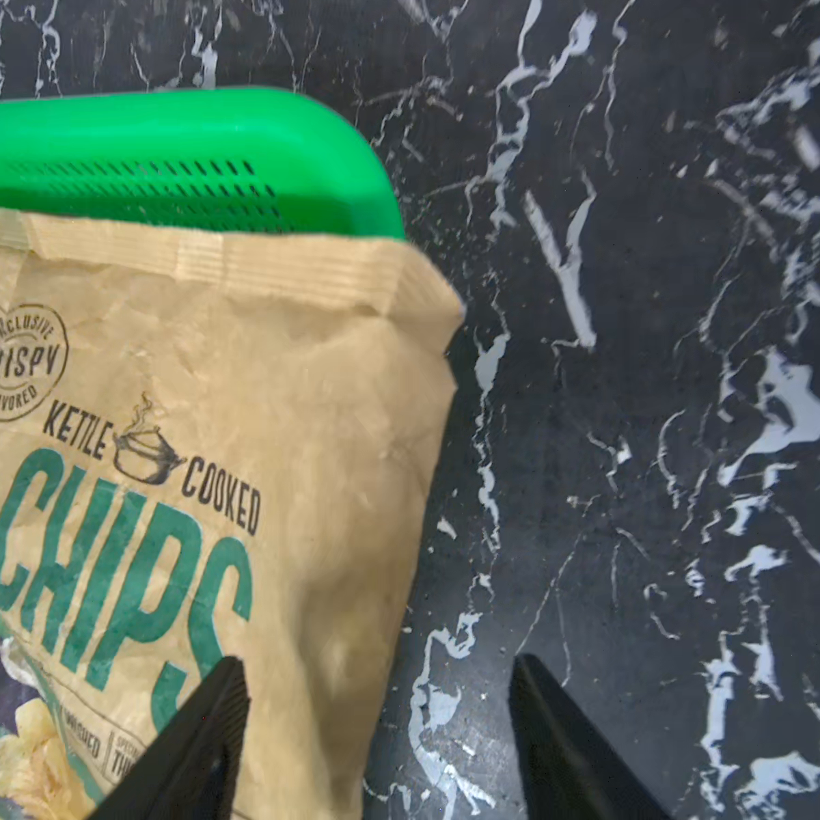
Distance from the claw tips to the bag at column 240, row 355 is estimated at 90 mm.
